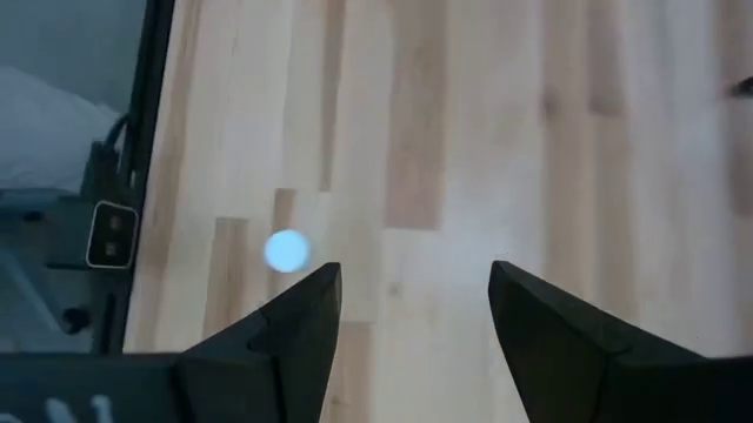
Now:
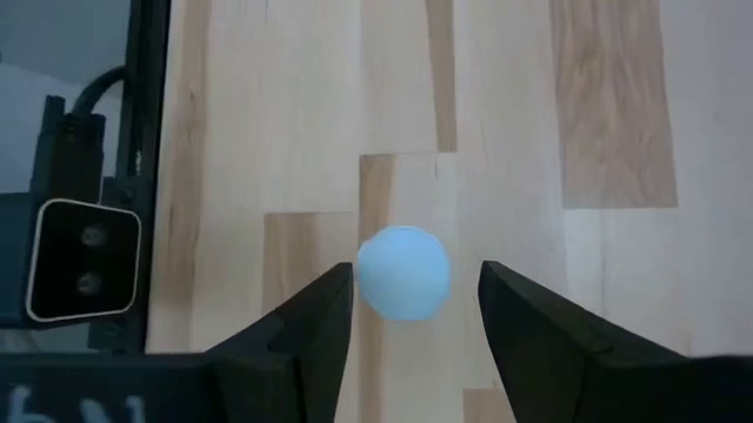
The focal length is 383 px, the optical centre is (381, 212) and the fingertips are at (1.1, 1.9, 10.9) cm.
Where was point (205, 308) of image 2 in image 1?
[172, 278]
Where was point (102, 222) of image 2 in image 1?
[119, 215]
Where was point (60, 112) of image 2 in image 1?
[100, 149]
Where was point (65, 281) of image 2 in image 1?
[101, 246]
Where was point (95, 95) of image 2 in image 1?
[115, 135]
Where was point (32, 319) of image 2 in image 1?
[87, 264]
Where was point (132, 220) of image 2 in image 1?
[133, 215]
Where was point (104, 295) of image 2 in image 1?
[116, 256]
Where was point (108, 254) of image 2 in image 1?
[120, 233]
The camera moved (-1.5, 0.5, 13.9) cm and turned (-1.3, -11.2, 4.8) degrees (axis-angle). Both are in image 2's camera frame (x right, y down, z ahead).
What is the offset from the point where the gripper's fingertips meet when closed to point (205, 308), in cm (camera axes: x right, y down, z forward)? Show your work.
Same point in image 1: (172, 278)
Lens distortion: small
With the camera's turn undone = (172, 278) rotated by (1.3, 11.2, -4.8) degrees = (267, 277)
Shift in x = 267 - 205 = 62 px
Pixels from centre = 267 - 381 = -114 px
Depth = (focal length · move right - pixels from centre · move ahead) / shift = (383 · (-1.5) - (-114) · 13.9) / 62 = (-574.5 - (-1584.6)) / 62 = 1010.1 / 62 = 16.3 cm
Right of the camera = (x - centre x) · depth / focal length = (205 - 381) · 16.3 / 383 = -7.5 cm
Down from the camera = (y - centre y) · depth / focal length = (308 - 212) · 16.3 / 383 = 4.1 cm
Offset = (right, down, depth) - fingertips = (-7.5, 4.1, 16.3) - (1.1, 1.9, 10.9) = (-8.6, 2.2, 5.4) cm
Would the fingertips close on that exact spot? no
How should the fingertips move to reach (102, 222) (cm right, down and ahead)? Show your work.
Same point in image 1: (119, 215)
Lens distortion: small
With the camera's turn undone = (119, 215) rotated by (1.3, 11.2, -4.8) degrees = (218, 223)
Shift in x = 218 - 102 = 116 px
Pixels from centre = 218 - 381 = -163 px
Depth = (focal length · move right - pixels from centre · move ahead) / shift = (383 · (-1.5) - (-163) · 13.9) / 116 = (-574.5 - (-2265.7)) / 116 = 1691.2 / 116 = 14.6 cm
Right of the camera = (x - centre x) · depth / focal length = (102 - 381) · 14.6 / 383 = -10.6 cm
Down from the camera = (y - centre y) · depth / focal length = (222 - 212) · 14.6 / 383 = 0.4 cm
Offset = (right, down, depth) - fingertips = (-10.6, 0.4, 14.6) - (1.1, 1.9, 10.9) = (-11.7, -1.5, 3.7) cm
Would the fingertips close on that exact spot? no
